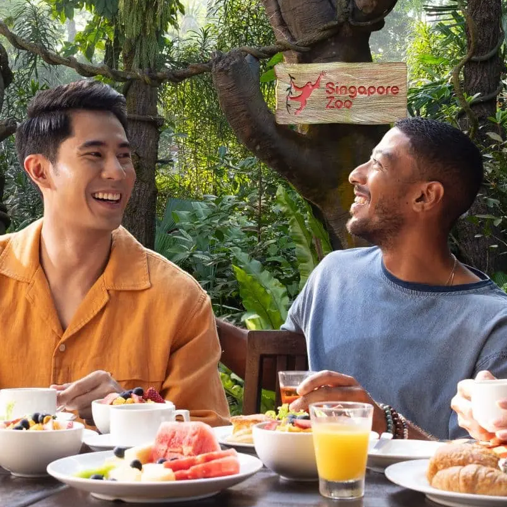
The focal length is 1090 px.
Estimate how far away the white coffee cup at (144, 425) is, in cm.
161.7
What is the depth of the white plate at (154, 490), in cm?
140.8
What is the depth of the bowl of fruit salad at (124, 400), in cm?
179.2
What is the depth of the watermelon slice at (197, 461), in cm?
146.2
